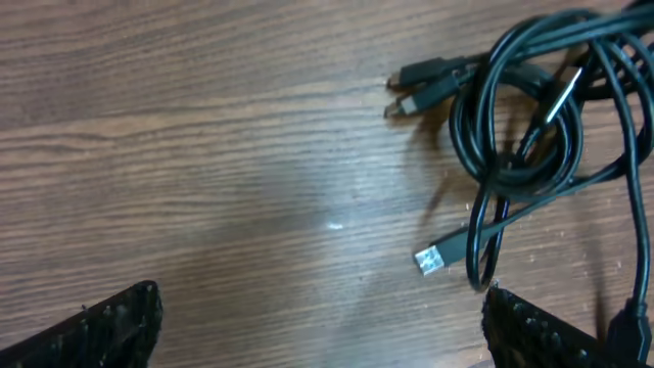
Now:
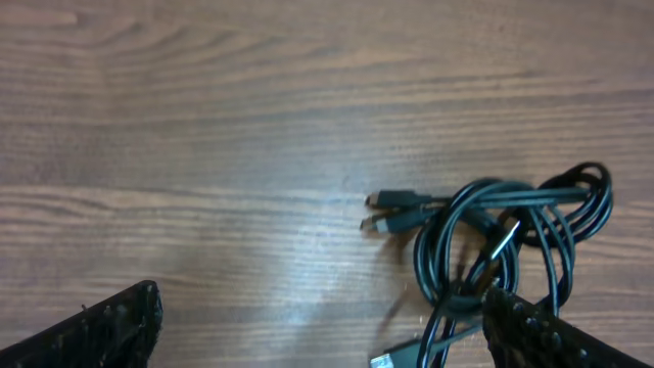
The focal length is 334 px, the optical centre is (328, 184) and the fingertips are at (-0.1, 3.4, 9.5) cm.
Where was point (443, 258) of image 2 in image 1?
[486, 125]
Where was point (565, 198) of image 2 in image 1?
[647, 19]
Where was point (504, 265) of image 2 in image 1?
[563, 129]
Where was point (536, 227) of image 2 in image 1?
[606, 69]
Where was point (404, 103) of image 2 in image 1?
out of view
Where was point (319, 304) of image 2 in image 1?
[350, 205]
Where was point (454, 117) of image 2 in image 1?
out of view
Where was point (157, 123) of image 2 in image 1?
[136, 36]
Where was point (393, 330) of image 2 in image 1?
[437, 221]
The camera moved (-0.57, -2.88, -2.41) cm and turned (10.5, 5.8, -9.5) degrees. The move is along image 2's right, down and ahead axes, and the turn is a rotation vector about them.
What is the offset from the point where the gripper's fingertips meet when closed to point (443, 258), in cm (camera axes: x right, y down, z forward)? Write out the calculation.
In image 1: (486, 125)
Lens distortion: small
Corrected for the turn = (486, 125) rotated by (-10.5, -5.8, 9.5) degrees = (448, 210)
Parallax in y = 210 - 258 = -48 px
Pixels from centre = 210 - 184 = 26 px
Depth = (focal length × move down - pixels from centre × move ahead) / parallax = (334 × (-2.88) - 26 × (-2.41)) / (-48) = (-961.92 - (-62.66)) / (-48) = -899.26 / (-48) = 18.7 cm
Right of the camera = (x - centre x) × depth / focal length = (443 - 328) × 18.7 / 334 = 6.4 cm
Down from the camera = (y - centre y) × depth / focal length = (258 - 184) × 18.7 / 334 = 4.1 cm
Offset = (right, down, depth) - fingertips = (6.4, 4.1, 18.7) - (-0.1, 3.4, 9.5) = (6.5, 0.7, 9.2) cm
Would closing now pinch that exact spot? no
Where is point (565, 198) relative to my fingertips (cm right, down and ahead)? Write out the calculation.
In image 1: (647, 19)
Lens distortion: small
Corrected for the turn = (647, 19) rotated by (-10.5, -5.8, 9.5) degrees = (588, 143)
Parallax in y = 143 - 198 = -55 px
Pixels from centre = 143 - 184 = -41 px
Depth = (focal length × move down - pixels from centre × move ahead) / parallax = (334 × (-2.88) - (-41) × (-2.41)) / (-55) = (-961.92 - 98.81) / (-55) = -1060.73 / (-55) = 19.3 cm
Right of the camera ≈ 13.9 cm
Down from the camera ≈ 0.8 cm
Offset = (right, down, depth) - fingertips = (13.9, 0.8, 19.3) - (-0.1, 3.4, 9.5) = (14.0, -2.6, 9.8) cm
Would closing now pinch that exact spot? no
